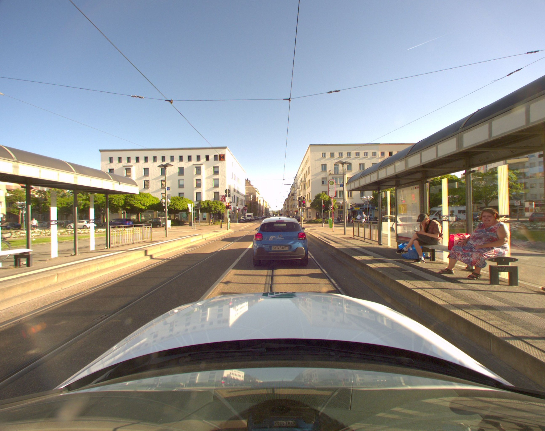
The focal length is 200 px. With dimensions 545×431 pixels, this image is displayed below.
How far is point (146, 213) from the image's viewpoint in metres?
48.7

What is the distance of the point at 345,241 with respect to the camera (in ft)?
29.5

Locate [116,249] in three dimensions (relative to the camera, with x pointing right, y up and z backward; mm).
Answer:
(-6339, -1396, -8085)

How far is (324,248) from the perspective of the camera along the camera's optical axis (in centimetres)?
850

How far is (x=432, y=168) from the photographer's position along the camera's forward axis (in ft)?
18.2

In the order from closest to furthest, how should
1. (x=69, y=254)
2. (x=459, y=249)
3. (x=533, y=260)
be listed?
1. (x=459, y=249)
2. (x=533, y=260)
3. (x=69, y=254)

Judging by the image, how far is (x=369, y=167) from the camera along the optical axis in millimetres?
6860

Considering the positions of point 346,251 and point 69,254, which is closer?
point 346,251

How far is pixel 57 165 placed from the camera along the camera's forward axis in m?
5.43

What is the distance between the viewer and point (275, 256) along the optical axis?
19.2ft

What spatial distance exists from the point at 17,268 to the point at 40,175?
2.50 m

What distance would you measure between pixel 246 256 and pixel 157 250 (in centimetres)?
390

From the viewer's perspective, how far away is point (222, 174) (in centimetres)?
4849

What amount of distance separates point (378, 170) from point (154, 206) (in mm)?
41224

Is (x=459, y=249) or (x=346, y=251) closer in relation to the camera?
(x=459, y=249)

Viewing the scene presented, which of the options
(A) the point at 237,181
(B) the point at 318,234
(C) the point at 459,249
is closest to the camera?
(C) the point at 459,249

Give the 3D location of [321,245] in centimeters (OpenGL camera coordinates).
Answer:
(204, -140, -914)

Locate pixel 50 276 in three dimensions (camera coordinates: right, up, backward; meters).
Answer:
(-4.94, -1.35, -4.46)

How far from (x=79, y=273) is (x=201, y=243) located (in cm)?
701

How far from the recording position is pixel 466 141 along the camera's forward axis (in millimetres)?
3067

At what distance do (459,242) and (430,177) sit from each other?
7.14 ft

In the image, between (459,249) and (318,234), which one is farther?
(318,234)

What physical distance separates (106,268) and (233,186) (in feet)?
153
